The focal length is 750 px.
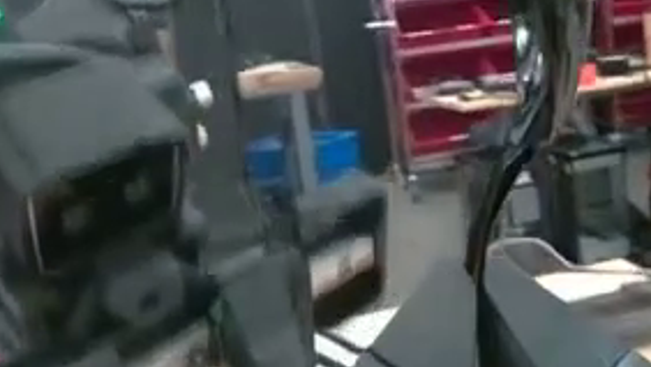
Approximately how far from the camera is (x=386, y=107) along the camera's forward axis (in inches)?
161.30

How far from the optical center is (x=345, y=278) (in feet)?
0.888

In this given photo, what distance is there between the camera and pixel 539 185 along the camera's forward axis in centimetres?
279.5

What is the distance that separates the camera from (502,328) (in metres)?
0.082

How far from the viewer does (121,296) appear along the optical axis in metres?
0.226

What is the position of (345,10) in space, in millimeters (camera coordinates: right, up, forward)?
(117, 950, 4057)

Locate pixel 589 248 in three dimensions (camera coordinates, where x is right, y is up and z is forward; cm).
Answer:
(105.9, -25.8, 289.0)

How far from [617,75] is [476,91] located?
2.021 ft

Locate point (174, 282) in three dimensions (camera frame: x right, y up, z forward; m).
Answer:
(-0.045, -0.030, 0.232)

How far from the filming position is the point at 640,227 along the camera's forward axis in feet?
9.754

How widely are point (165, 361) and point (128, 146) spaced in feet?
0.211

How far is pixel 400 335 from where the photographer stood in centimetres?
7.8

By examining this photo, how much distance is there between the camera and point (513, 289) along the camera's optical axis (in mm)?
90

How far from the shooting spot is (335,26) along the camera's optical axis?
4047mm
